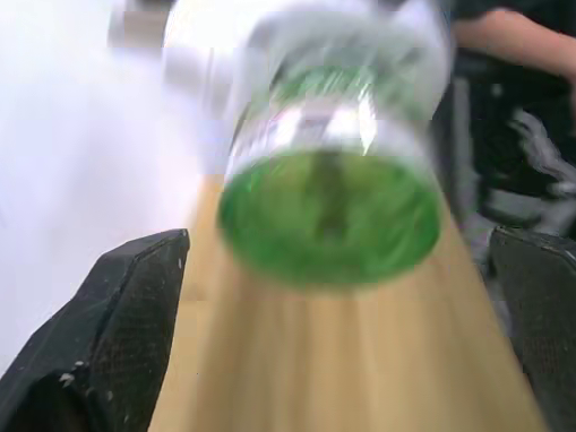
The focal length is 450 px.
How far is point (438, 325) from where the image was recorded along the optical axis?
1.129ft

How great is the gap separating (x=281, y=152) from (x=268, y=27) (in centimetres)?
3.6

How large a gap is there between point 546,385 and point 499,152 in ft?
2.961

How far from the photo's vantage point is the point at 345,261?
0.369 ft

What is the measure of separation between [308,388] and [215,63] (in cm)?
27.6

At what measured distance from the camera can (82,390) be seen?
2.38 inches

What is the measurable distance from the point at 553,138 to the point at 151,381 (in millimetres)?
970

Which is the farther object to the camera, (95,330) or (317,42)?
(317,42)

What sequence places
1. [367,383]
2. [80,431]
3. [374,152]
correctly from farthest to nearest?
[367,383]
[374,152]
[80,431]

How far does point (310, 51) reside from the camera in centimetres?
10.9

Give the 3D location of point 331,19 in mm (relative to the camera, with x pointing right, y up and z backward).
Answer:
(10, 47, -104)

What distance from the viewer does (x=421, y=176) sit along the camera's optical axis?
0.097 m

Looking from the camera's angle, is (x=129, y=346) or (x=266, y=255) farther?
(x=266, y=255)

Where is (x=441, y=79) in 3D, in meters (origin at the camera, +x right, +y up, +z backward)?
(0.042, 0.037, -0.119)

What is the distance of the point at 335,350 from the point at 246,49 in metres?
0.287

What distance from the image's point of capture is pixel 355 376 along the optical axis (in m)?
0.331

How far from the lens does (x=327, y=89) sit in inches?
4.06

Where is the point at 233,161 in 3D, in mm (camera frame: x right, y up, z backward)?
(-12, 13, -103)

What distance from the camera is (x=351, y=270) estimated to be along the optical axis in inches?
4.49

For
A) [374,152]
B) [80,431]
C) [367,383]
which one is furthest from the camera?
[367,383]

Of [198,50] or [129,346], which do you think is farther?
[198,50]

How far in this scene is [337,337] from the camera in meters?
0.361
